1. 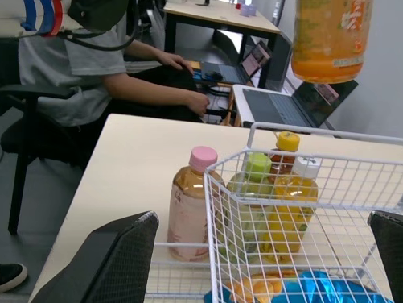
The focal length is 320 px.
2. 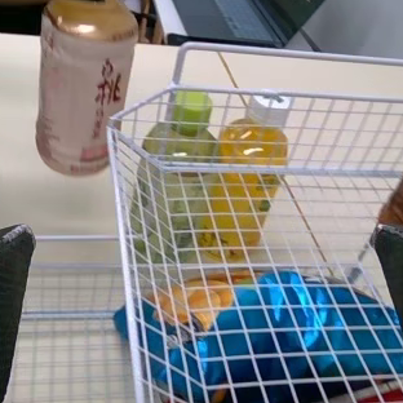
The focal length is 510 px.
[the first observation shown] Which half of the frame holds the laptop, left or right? right
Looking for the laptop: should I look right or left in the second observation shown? right
